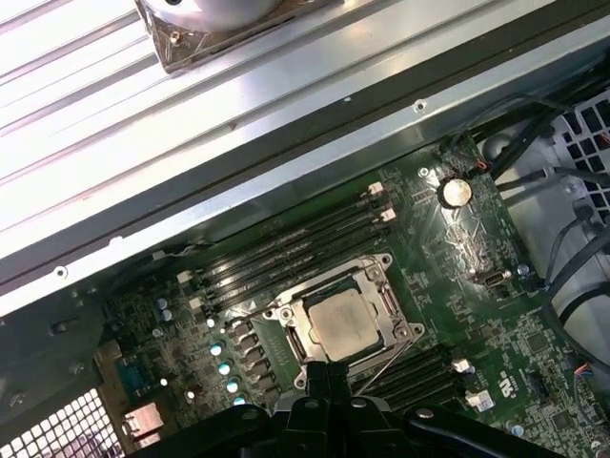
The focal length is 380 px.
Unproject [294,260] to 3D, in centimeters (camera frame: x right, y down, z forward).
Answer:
(-0.6, 2.0, 27.7)

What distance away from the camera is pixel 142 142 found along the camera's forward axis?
312mm

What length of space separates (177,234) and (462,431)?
0.106m

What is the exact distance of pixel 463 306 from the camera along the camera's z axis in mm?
274

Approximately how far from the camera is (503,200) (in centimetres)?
28.9

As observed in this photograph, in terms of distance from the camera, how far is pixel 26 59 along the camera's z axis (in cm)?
31.5

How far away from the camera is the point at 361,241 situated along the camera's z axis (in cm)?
27.4

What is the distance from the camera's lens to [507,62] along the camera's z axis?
0.129 metres

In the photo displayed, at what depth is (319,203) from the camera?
277 millimetres

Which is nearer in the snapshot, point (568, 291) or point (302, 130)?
point (302, 130)

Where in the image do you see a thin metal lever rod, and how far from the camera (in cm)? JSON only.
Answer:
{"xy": [376, 375], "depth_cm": 27.2}

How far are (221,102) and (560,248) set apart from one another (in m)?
0.291

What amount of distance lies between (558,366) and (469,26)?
0.272 metres

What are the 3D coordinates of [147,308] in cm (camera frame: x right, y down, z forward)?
(-11.6, 5.6, 28.1)

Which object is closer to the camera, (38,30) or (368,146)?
(368,146)

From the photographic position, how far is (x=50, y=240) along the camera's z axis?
0.430 ft

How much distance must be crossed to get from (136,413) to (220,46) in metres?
0.281

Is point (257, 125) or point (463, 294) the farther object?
point (257, 125)
